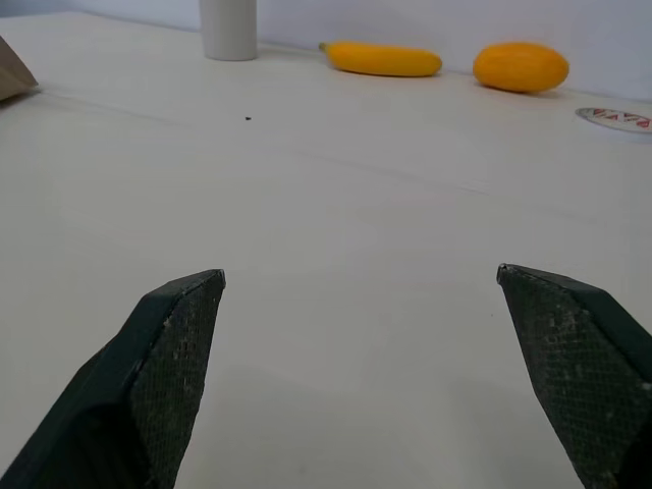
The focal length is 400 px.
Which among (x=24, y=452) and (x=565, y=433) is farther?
(x=565, y=433)

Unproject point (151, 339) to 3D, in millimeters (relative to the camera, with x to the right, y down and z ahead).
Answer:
(-28, 15, 64)

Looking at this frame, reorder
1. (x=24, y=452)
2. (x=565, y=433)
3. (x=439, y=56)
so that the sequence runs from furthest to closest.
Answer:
(x=439, y=56), (x=565, y=433), (x=24, y=452)

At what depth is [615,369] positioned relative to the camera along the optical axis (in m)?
0.06

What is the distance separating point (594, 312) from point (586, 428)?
20 millimetres

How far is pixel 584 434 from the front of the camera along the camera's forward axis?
0.227ft

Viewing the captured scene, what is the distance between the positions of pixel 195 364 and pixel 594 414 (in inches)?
2.87

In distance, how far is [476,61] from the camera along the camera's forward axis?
54.8cm

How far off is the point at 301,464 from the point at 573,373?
0.07 meters

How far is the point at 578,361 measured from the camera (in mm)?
71

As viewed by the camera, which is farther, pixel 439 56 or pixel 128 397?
pixel 439 56

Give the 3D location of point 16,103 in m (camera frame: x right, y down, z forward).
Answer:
(-0.289, -0.135, 0.374)

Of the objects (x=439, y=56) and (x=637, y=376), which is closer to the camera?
(x=637, y=376)

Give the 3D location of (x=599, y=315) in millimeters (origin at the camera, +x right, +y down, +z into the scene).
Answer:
(48, 12, 69)

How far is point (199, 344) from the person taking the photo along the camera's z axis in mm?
84

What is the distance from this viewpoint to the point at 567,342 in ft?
0.24

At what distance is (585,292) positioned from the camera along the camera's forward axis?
7.5 centimetres

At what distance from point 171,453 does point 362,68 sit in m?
0.58

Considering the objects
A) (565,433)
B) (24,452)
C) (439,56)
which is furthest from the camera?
(439,56)

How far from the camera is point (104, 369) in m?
0.06

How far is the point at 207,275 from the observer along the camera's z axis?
0.09 metres
